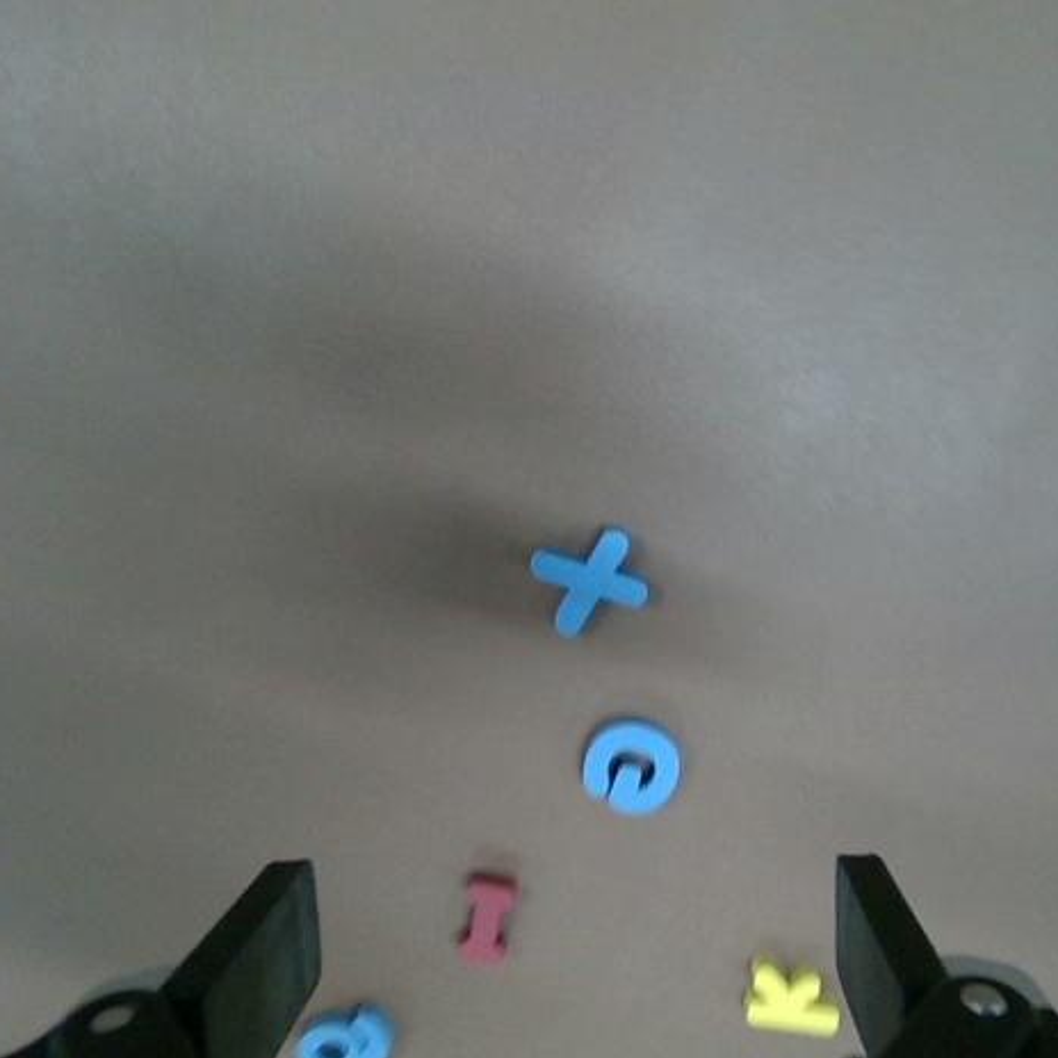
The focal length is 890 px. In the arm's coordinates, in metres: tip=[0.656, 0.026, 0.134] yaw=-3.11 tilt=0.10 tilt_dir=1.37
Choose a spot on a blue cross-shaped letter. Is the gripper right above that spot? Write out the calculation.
Blue cross-shaped letter: pixel (593, 580)
Going straight down, the gripper lands at: (608, 649)
Offset right in the image ≈ -0.003 m
Offset up in the image ≈ 0.025 m
Image right, in the arm's axes = (cos(yaw), sin(yaw)) = (cos(-3.11), sin(-3.11)) = (-1.000, -0.032)
Image up, in the arm's axes = (-sin(yaw), cos(yaw)) = (0.032, -1.000)
Move = offset right * image right + offset up * image up = -0.003 * (-1.000, -0.032) + 0.025 * (0.032, -1.000) = (0.004, -0.025) m
Target = tip + move = (0.656, 0.026) + (0.004, -0.025) = (0.660, 0.001) m
Length of the move = sqrt(0.004^2 + (-0.025)^2) = 0.025 m
Lined up (within 0.02 m)? 0.025 >= 0.02, so no
